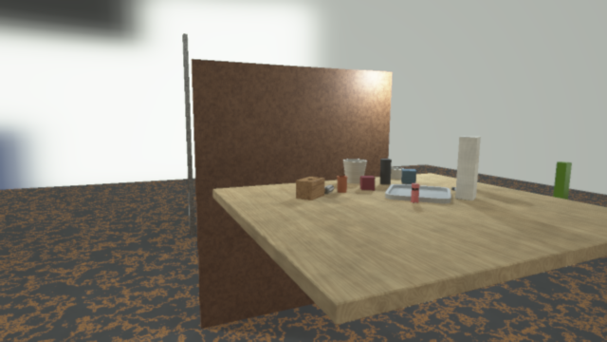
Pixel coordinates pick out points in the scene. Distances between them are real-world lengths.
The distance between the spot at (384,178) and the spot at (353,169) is 112mm.
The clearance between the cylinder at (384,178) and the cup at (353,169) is 48mm.
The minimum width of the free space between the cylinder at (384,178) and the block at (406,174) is 42mm.
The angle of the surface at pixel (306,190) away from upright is 0°.
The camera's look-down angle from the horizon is 8°.
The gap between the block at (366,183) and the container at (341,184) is 56mm.
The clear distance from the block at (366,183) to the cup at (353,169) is 77mm.
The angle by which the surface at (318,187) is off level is 90°.
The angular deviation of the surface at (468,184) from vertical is 1°.
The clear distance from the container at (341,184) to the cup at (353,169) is 137mm.
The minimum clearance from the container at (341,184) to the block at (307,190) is 62mm.
